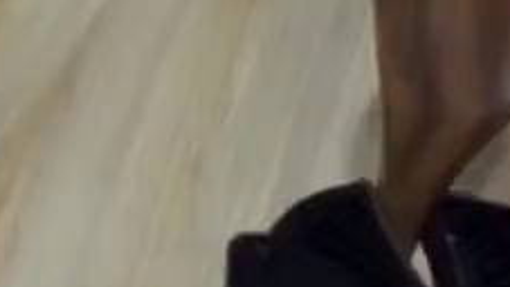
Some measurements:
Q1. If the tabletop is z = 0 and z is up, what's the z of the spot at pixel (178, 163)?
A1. 0.0 cm

